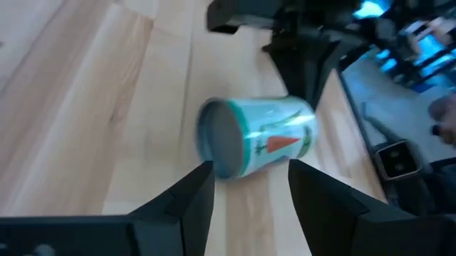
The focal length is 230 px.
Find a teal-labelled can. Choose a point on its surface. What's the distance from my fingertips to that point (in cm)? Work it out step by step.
Where the fingertips would meet: pixel (251, 170), depth ≈ 11.0 cm
Teal-labelled can: pixel (257, 132), depth ≈ 15.9 cm
Ahead = object depth - fingertip depth = 15.9 - 11.0 = 4.9 cm
Right of the fingertips ≈ 0.9 cm
Down from the fingertips ≈ -1.8 cm
Straight-line distance = √(ahead² + right² + down²) = √(4.9² + 0.9² + (-1.8)²) = 5.3 cm
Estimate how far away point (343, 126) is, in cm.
33.8
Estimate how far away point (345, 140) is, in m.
0.32
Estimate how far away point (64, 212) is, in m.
0.13
